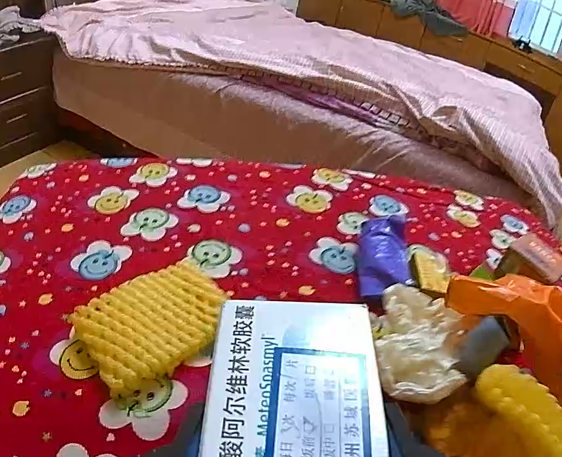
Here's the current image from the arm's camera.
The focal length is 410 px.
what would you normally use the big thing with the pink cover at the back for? sleeping on
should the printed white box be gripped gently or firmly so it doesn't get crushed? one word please gently
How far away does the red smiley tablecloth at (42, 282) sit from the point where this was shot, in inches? 8.6 inches
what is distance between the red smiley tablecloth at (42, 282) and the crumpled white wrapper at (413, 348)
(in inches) 8.5 inches
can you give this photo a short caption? odds and ends on a cheerful red cloth
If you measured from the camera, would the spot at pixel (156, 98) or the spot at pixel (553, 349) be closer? the spot at pixel (553, 349)
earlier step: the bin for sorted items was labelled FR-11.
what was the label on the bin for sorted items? the bin was labelled FR-11.
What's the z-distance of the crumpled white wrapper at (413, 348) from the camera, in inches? 6.6 inches
